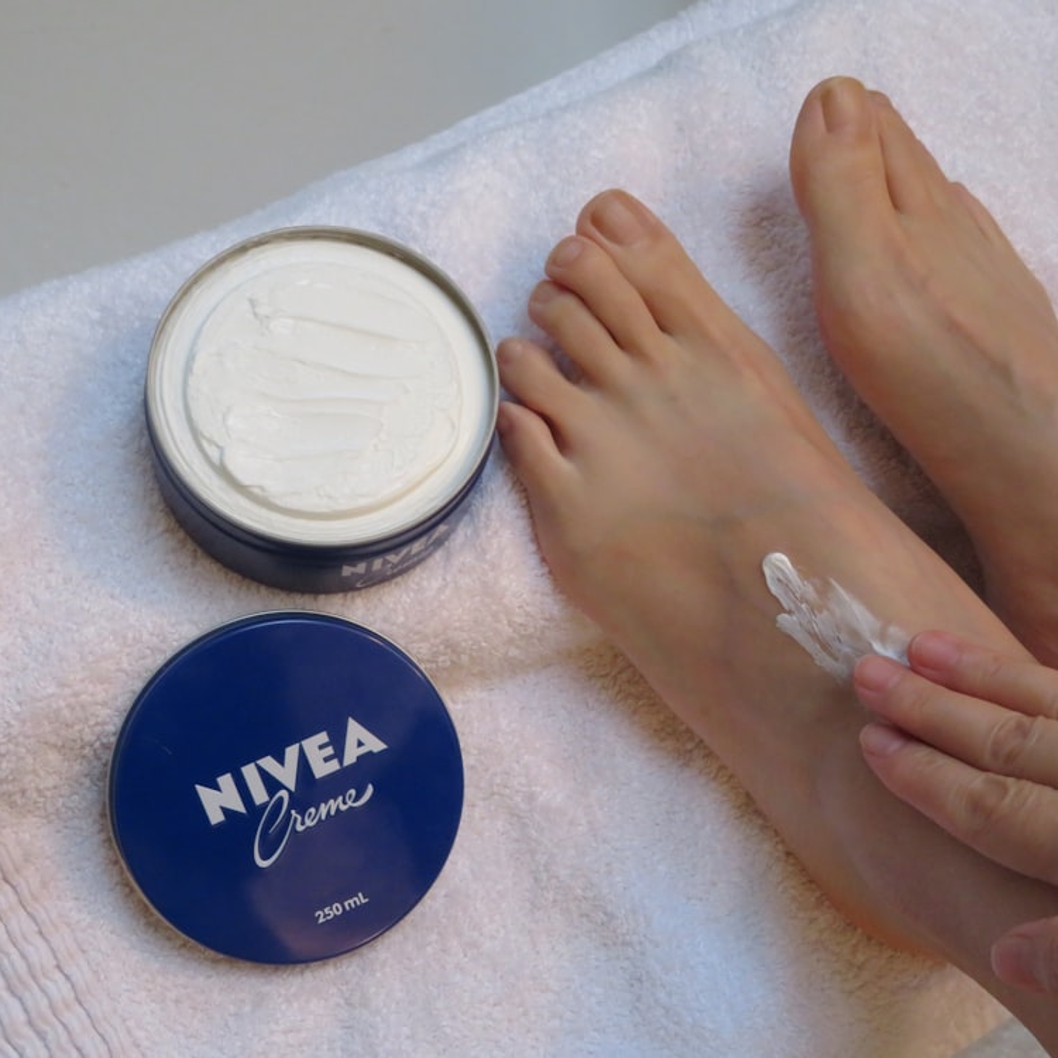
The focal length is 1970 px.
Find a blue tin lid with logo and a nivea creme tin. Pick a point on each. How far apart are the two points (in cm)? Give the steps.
Blue tin lid with logo: pixel (287, 787), depth ≈ 62.1 cm
Nivea creme tin: pixel (320, 408), depth ≈ 60.7 cm
Difference across the image ≈ 11.9 cm
Depth difference = 62.1 - 60.7 = 1.4 cm
Distance = sqrt(difference across the image^2 + depth difference^2) = sqrt(11.9^2 + 1.4^2) = 12.0 cm
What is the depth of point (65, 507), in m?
0.628
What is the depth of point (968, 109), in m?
0.732
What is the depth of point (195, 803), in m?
0.612
